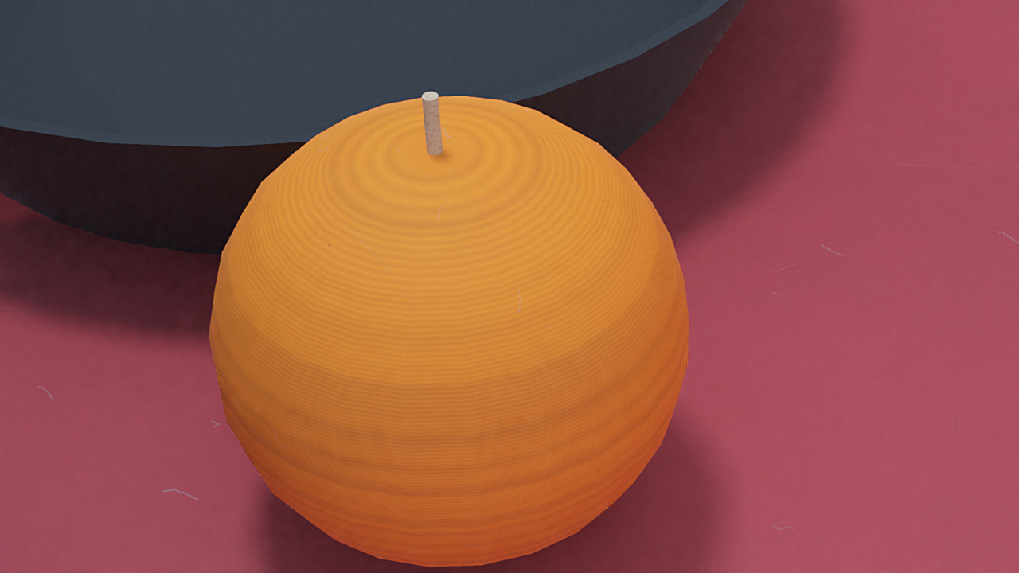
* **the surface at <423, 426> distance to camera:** 277 mm
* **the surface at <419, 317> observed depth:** 275 mm
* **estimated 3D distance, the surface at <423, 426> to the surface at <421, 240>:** 28 mm
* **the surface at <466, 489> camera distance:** 283 mm
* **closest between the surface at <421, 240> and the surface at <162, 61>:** the surface at <421, 240>
